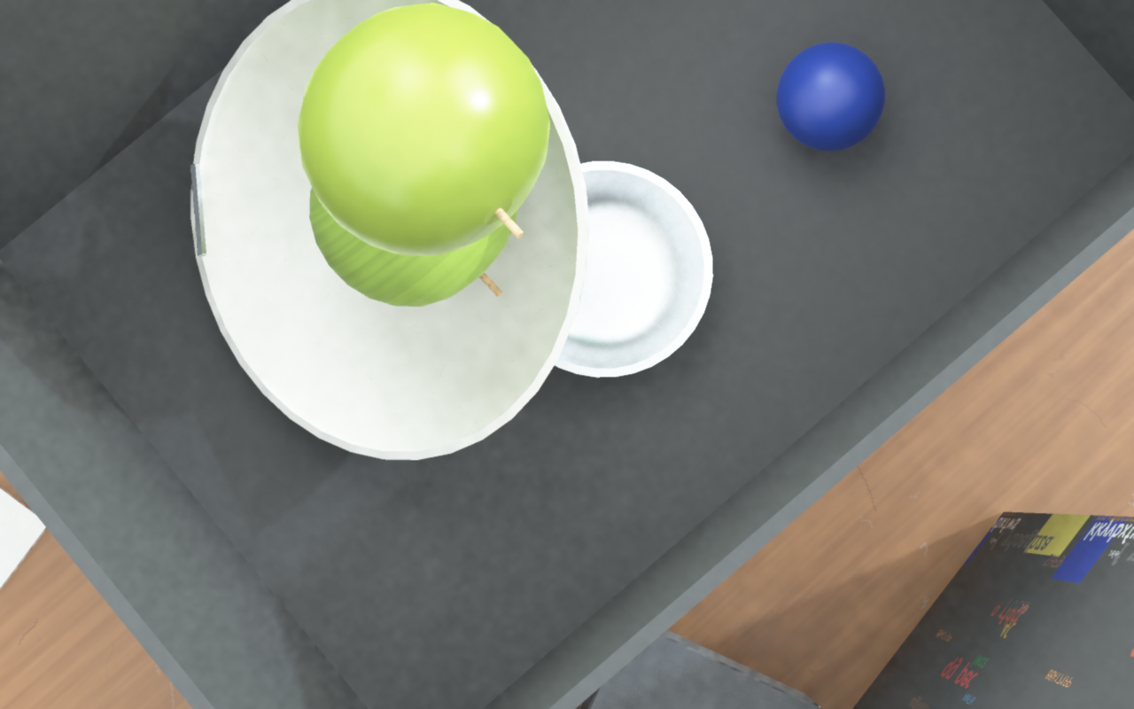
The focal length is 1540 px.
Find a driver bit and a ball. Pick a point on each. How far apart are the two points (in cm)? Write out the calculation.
Driver bit: at (198, 210), depth ≈ 55.5 cm
Ball: at (830, 97), depth ≈ 55.4 cm
Offset across the image ≈ 23.1 cm
Depth offset = 55.5 - 55.4 = 0.1 cm
Total distance = √(offset across the image² + depth offset²) = √(23.1² + 0.1²) = 23.1 cm
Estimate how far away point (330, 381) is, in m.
0.571
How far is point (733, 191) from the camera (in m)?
0.590
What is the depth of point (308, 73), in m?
0.559
